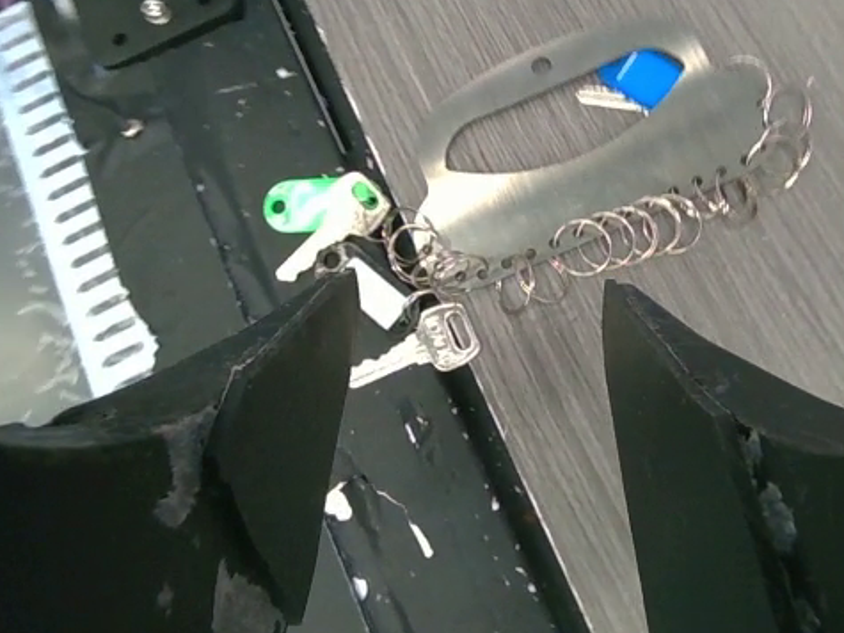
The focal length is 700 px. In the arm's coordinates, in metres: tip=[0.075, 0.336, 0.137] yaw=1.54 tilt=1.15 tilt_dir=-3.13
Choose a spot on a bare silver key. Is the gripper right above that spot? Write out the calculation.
Bare silver key: at (445, 340)
Going straight down, the gripper lands at: (512, 347)
Error right in the picture ≈ -0.026 m
Error up in the picture ≈ 0.003 m
Picture right, in the arm's axes = (cos(yaw), sin(yaw)) = (cos(1.54), sin(1.54)) = (0.031, 1.000)
Picture up, in the arm's axes = (-sin(yaw), cos(yaw)) = (-1.000, 0.031)
Move = error right · picture right + error up · picture up = -0.026 · (0.031, 1.000) + 0.003 · (-1.000, 0.031) = (-0.004, -0.026) m
New position = tip + move = (0.075, 0.336) + (-0.004, -0.026) = (0.071, 0.310) m
Length of the move = √((-0.004)² + (-0.026)²) = 0.026 m
Lined up (within 0.02 m)? 0.026 ≥ 0.02, so no
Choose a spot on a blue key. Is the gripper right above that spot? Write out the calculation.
Blue key: at (647, 73)
Going straight down, the gripper lands at: (512, 347)
Error right in the picture ≈ 0.057 m
Error up in the picture ≈ 0.110 m
Picture right, in the arm's axes = (cos(yaw), sin(yaw)) = (cos(1.54), sin(1.54)) = (0.031, 1.000)
Picture up, in the arm's axes = (-sin(yaw), cos(yaw)) = (-1.000, 0.031)
Move = error right · picture right + error up · picture up = 0.057 · (0.031, 1.000) + 0.110 · (-1.000, 0.031) = (-0.108, 0.060) m
New position = tip + move = (0.075, 0.336) + (-0.108, 0.060) = (-0.033, 0.396) m
Length of the move = √((-0.108)² + 0.060²) = 0.124 m
Lined up (within 0.02 m)? 0.124 ≥ 0.02, so no
